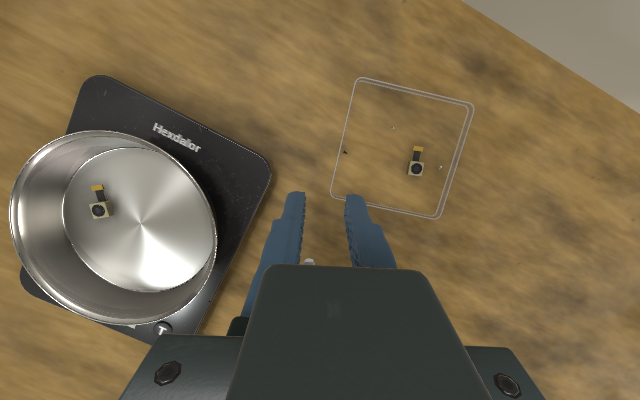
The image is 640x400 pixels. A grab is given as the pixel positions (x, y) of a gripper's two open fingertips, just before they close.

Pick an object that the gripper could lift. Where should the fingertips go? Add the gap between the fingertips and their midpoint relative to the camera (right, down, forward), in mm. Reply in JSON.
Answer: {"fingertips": [[84, 210], [126, 206]], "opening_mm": 35, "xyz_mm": [-178, 7, 218]}

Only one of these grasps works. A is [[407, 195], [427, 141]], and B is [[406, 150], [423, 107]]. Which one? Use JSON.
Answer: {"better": "A", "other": "misses"}

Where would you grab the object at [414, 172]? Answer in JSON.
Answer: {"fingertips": [[395, 162], [432, 173]]}

